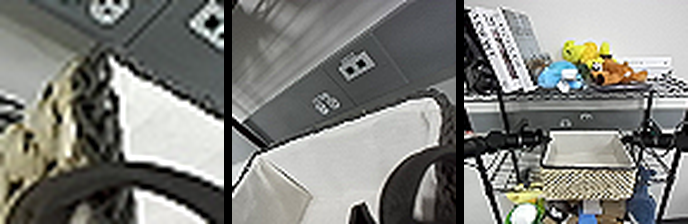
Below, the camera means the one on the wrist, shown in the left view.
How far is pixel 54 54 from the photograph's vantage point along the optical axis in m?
0.470

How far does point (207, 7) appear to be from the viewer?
400 mm

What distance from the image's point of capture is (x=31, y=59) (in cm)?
46.7

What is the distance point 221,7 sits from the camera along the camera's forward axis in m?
0.404

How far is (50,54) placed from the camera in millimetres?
469

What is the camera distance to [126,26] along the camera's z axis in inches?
15.72

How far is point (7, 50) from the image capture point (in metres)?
0.454

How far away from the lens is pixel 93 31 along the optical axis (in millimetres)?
396
